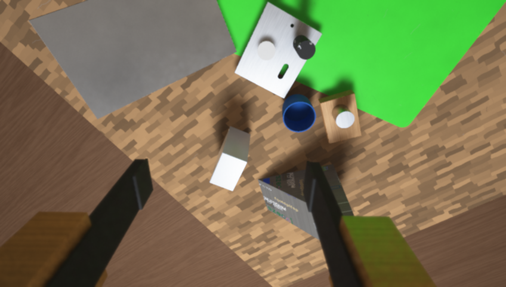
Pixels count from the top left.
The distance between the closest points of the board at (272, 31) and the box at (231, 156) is 8.1cm.
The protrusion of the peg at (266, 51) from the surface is 0.8cm.
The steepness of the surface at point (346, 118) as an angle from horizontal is 0°.
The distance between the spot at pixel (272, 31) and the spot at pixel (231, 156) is 17.1cm.
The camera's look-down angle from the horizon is 62°.
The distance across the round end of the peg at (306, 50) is 2.1cm.
